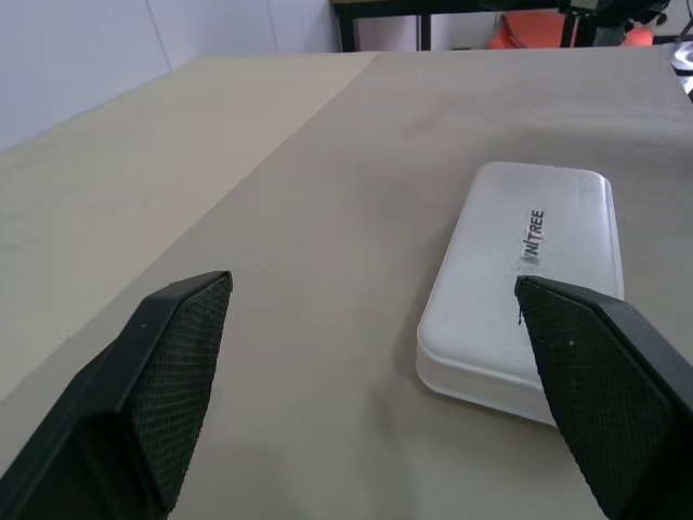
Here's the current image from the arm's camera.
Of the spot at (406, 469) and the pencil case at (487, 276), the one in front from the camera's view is the spot at (406, 469).
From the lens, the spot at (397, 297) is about 0.24 m away.
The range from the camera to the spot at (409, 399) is 0.18 m.
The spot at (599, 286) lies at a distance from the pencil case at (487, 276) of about 0.05 m.
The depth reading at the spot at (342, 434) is 0.17 m.
